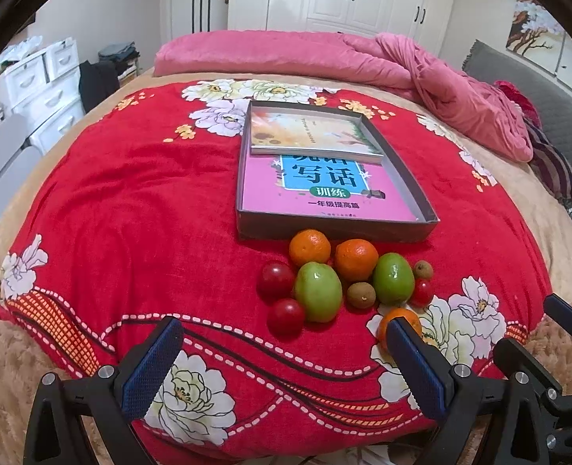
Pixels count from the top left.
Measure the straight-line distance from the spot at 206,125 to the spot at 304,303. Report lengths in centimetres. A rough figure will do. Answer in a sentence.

They're about 33cm apart.

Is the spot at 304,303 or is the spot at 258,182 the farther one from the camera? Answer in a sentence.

The more distant is the spot at 258,182.

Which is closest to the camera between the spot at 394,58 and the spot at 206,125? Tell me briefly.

Closer: the spot at 206,125

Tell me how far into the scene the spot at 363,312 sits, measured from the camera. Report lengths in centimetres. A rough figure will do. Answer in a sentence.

That's 21cm.

